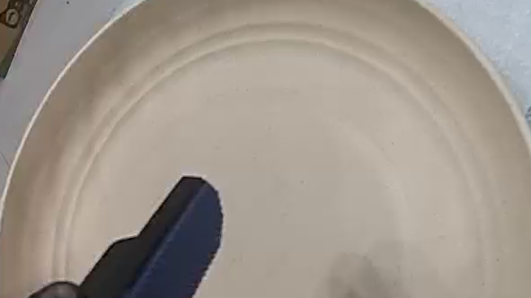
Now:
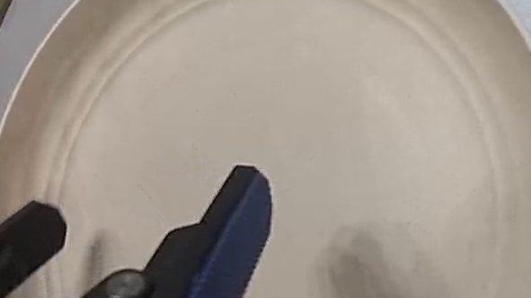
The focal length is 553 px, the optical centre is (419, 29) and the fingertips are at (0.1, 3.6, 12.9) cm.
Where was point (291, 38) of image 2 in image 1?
[272, 91]
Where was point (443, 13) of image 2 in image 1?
[416, 59]
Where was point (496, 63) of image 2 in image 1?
[471, 105]
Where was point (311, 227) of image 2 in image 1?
[303, 270]
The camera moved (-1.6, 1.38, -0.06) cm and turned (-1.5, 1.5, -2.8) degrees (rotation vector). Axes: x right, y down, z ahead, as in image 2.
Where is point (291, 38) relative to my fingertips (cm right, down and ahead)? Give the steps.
In image 1: (272, 91)
Lens distortion: too large to triangulate
Depth by eye ≈ 17.3 cm
Right of the camera = (x - centre x) * depth / focal length = (291 - 419) * 17.3 / 553 = -4.0 cm
Down from the camera = (y - centre y) * depth / focal length = (38 - 29) * 17.3 / 553 = 0.3 cm
From the fingertips = (right, down, depth) - fingertips = (-4.0, 0.3, 17.3) - (0.1, 3.6, 12.9) = (-4.1, -3.3, 4.4) cm
Would closing now pinch that exact spot? no
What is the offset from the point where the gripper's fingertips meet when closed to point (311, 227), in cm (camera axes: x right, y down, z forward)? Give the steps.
In image 1: (303, 270)
Lens distortion: too large to triangulate
Depth by eye ≈ 14.5 cm
Right of the camera ≈ -3.0 cm
Down from the camera ≈ 5.5 cm
From the fingertips = (right, down, depth) - fingertips = (-3.0, 5.5, 14.5) - (0.1, 3.6, 12.9) = (-3.1, 1.9, 1.6) cm
Would closing now pinch that exact spot? no
